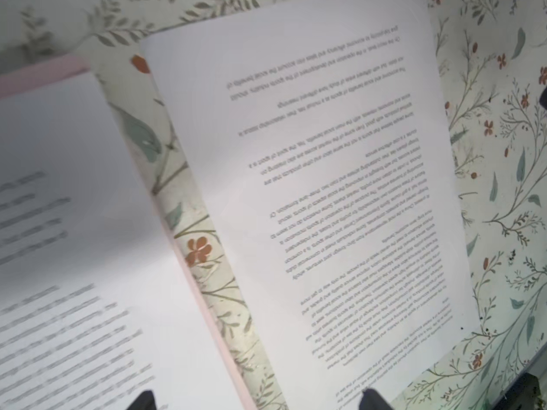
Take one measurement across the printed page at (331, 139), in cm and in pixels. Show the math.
Real size ≈ 29.6 cm
Endpoints: (276, 5), (425, 368)
Apparent size = √((425 - 276)² + (368 - 5)²) = 392 px
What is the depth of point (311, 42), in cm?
18.5
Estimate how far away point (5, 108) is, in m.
0.129
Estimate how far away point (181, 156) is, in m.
0.163
